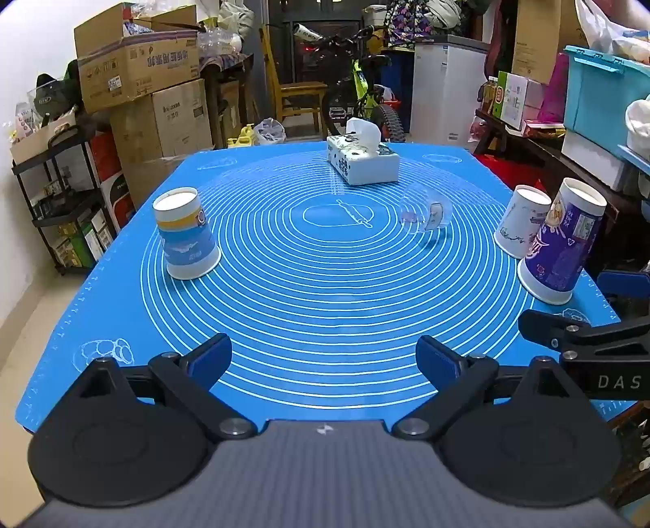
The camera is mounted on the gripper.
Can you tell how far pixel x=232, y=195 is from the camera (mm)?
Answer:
466
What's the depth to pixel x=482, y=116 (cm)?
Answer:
112.2
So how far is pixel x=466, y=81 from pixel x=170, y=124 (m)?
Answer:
1.354
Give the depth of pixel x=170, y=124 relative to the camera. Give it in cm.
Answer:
91.3
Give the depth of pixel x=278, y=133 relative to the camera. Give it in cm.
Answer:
177.7
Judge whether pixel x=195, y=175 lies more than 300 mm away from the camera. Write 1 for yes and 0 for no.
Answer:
1
